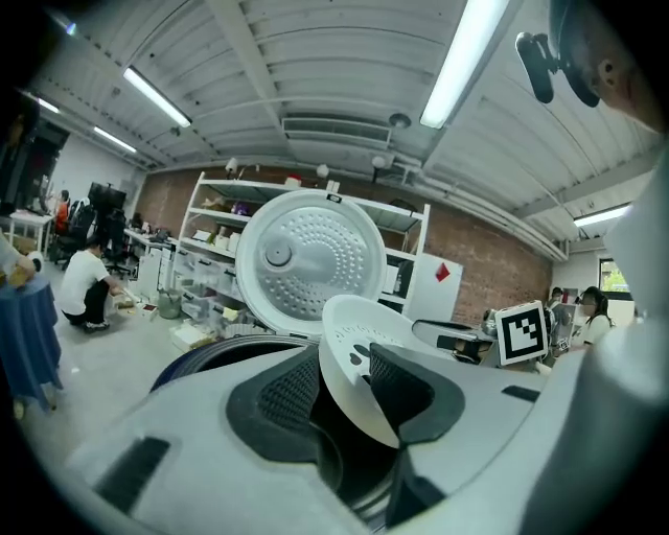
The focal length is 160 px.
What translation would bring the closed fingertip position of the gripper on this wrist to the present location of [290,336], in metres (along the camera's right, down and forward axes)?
(-0.087, 0.057, 0.122)

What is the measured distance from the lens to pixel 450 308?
138.2cm

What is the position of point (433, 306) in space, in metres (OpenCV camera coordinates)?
(0.911, 0.384, 1.394)

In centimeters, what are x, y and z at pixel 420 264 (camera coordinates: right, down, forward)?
(77.1, -2.5, 141.5)

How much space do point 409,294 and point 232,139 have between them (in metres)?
3.559

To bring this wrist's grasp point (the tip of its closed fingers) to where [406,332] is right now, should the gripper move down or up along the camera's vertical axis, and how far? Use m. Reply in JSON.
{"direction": "down", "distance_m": 0.056}

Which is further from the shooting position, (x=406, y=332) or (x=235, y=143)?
(x=235, y=143)

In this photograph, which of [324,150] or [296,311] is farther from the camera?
[324,150]

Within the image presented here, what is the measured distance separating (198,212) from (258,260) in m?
2.276

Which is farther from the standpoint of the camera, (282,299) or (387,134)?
(387,134)

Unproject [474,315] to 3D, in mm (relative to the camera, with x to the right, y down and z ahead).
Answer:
(2040, 727, 1931)

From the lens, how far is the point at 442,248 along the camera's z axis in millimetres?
2003

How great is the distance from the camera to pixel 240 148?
2.239m

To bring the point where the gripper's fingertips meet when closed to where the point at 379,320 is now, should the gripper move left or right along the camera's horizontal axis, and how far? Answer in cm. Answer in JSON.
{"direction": "right", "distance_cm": 5.6}

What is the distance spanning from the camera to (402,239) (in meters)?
2.007

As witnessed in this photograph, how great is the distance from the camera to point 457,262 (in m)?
1.984

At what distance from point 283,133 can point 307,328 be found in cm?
227.7

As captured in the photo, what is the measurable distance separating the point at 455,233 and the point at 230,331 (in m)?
2.953

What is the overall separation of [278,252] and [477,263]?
9.098 feet

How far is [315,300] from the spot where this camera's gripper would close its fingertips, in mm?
167

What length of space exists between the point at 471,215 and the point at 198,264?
148.33 inches

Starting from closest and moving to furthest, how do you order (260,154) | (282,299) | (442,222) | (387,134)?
(282,299)
(387,134)
(442,222)
(260,154)

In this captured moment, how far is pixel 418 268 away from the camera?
4.641ft

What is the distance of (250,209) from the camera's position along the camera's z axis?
2.127m

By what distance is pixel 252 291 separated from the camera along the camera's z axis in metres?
0.234

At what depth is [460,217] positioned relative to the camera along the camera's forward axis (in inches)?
78.76

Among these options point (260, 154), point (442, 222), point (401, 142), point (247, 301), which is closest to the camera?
point (247, 301)
